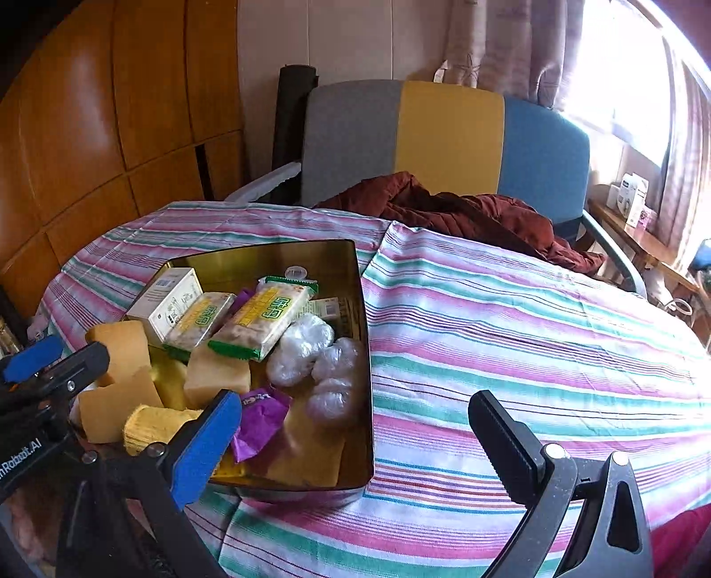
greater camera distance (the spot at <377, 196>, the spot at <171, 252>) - the spot at <377, 196>
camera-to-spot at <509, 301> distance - 328 mm
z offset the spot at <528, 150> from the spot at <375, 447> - 494 mm
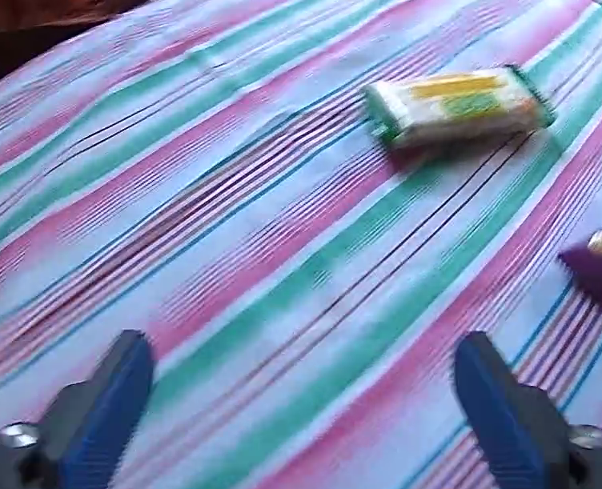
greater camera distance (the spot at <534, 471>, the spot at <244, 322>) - the spot at <244, 322>
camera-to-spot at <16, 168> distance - 277 mm
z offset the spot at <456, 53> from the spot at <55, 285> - 91 mm
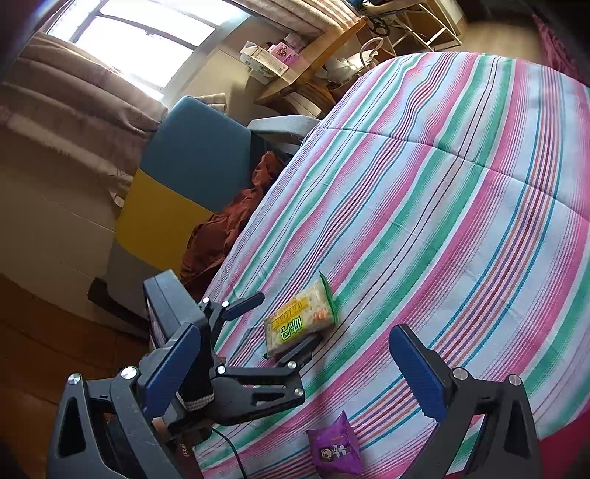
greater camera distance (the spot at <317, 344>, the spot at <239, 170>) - the spot at <239, 170>
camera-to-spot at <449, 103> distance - 179 mm
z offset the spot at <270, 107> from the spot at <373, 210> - 756 mm
